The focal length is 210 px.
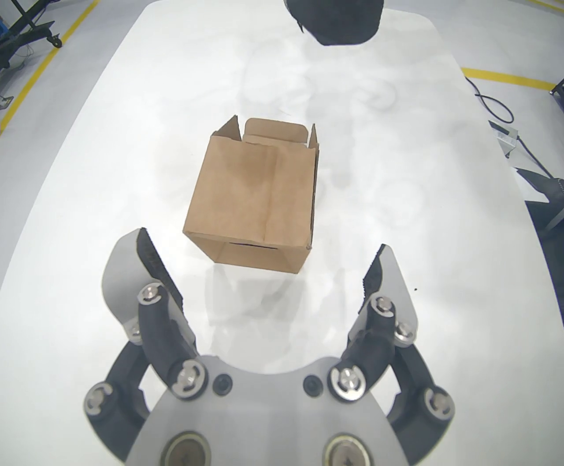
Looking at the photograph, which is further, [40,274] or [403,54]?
[403,54]

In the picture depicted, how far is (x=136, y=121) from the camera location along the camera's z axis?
274 mm

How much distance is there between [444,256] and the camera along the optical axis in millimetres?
207

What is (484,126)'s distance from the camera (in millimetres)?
279

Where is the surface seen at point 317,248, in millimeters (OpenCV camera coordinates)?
(48, 11, 209)

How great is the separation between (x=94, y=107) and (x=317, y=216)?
0.350 metres

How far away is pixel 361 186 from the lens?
0.238m

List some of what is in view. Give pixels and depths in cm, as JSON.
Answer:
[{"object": "carton", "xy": [252, 194], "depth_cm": 13.7}]

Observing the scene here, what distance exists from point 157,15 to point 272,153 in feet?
1.612

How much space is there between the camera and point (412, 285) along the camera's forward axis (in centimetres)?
19.7

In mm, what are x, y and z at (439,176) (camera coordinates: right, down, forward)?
(205, -72, 245)

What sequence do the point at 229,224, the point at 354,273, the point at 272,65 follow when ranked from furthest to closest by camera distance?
the point at 272,65 > the point at 354,273 > the point at 229,224

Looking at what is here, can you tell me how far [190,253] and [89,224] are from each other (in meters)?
0.122

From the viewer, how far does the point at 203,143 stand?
259mm

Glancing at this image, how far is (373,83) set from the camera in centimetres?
30.4

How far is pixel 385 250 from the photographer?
109 mm

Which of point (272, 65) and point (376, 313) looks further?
point (272, 65)

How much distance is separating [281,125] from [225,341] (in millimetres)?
225
